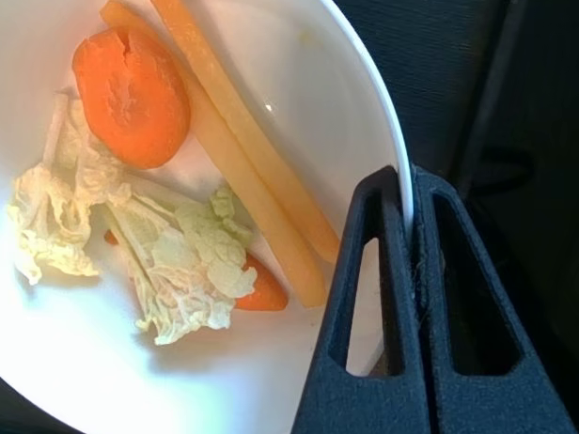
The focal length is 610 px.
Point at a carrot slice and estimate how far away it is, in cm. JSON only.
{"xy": [125, 71], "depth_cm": 15.4}
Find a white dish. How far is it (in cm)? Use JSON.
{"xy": [192, 397], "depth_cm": 15.9}
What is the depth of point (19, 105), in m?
0.157
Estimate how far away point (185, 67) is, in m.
0.160
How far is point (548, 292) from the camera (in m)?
0.204
